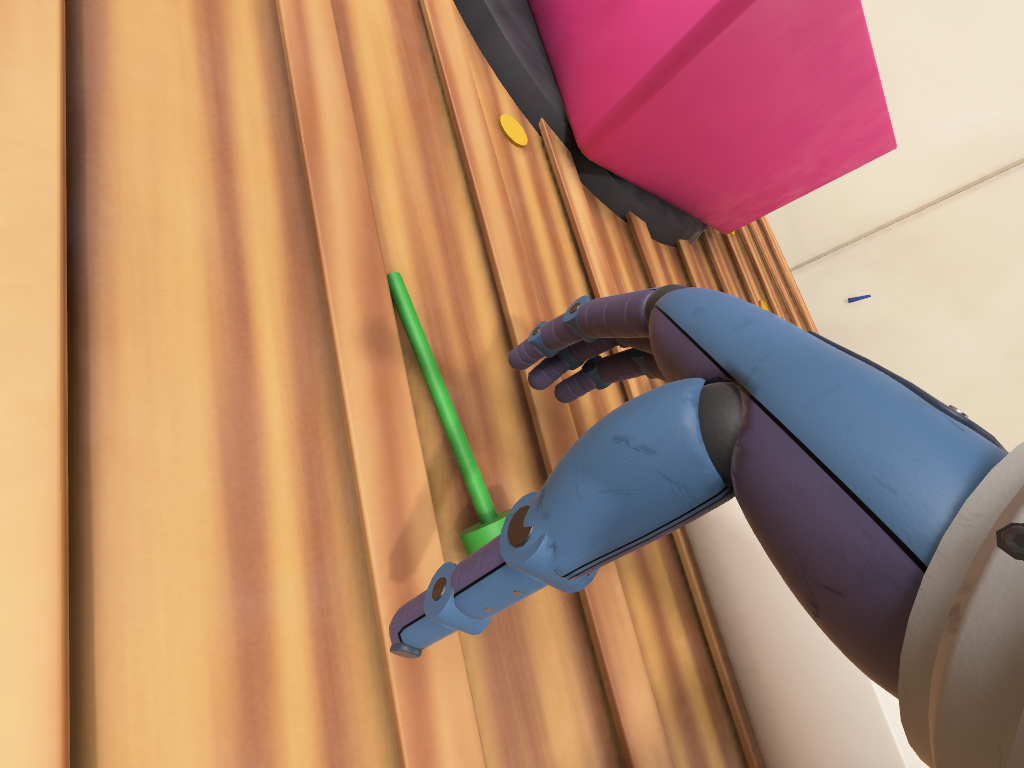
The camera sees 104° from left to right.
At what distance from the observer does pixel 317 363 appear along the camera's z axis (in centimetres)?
20.2

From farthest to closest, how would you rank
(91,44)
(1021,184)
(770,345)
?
(1021,184)
(91,44)
(770,345)

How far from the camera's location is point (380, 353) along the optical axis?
0.21 m

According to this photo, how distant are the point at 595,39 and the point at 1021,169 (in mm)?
1361

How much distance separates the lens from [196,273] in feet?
0.59

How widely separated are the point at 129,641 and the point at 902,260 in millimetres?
1695

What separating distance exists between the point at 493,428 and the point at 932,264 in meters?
1.52

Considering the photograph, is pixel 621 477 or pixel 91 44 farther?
pixel 91 44

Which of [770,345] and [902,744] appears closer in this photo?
[770,345]

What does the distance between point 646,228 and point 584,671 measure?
481mm

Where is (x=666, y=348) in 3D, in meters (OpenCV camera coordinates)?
(0.042, -0.010, 0.107)

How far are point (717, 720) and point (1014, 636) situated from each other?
369 millimetres

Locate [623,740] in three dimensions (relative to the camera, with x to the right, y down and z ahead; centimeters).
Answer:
(6.5, 20.9, 23.3)

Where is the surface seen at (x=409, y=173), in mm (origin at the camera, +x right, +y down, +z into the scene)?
(-75, -153, 290)

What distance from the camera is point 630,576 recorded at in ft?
0.97

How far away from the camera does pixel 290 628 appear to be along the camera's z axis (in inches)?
6.32

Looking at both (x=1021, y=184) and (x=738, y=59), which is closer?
(x=738, y=59)

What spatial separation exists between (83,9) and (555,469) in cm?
30.4

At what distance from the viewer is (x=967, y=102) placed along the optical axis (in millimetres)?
1060

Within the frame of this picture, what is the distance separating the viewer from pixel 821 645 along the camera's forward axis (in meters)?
0.26

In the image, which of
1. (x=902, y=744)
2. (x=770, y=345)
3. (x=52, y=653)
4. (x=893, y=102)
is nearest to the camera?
(x=770, y=345)

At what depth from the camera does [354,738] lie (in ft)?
0.53

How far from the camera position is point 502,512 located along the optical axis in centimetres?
22.8
